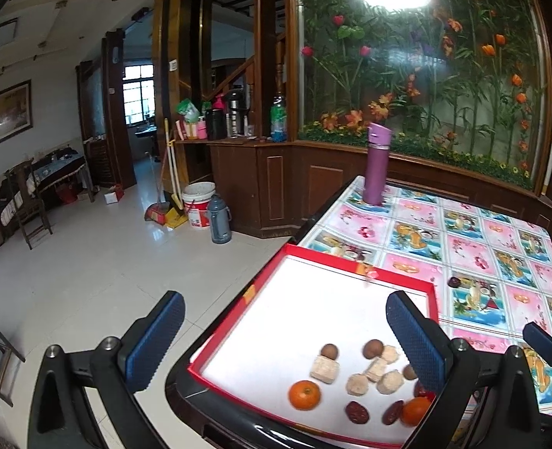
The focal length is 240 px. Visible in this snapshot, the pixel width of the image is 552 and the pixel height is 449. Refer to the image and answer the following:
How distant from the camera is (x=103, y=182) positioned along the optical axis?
3.170 m

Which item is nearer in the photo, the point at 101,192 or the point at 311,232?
the point at 311,232

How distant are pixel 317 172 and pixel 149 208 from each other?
5.516ft

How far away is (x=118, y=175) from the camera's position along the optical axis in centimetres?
296.3

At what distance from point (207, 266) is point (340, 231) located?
1230mm

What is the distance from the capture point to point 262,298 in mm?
328

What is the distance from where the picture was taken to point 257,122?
1.575 meters

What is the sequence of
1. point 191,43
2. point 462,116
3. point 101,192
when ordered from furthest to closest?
point 101,192
point 191,43
point 462,116

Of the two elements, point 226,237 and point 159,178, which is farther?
point 159,178

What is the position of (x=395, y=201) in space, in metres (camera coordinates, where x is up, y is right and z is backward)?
(0.069, 0.354, -0.639)

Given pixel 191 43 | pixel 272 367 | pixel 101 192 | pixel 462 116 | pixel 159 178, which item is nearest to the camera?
pixel 272 367

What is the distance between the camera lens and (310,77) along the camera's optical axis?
52.36 inches

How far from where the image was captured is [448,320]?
27.4 centimetres

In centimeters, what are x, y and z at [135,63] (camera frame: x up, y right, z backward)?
(356.2, -317.1, -368.7)

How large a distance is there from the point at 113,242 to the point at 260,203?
1394mm

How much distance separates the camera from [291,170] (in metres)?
1.617

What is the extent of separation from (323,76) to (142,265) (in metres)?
1.797

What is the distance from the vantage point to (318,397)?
18.5 centimetres

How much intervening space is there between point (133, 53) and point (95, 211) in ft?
11.803

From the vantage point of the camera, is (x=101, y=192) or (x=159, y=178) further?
(x=101, y=192)

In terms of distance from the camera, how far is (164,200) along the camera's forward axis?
2.257 meters

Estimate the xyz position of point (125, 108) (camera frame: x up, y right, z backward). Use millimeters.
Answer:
(2558, -3339, -4026)

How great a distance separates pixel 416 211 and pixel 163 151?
6.861ft
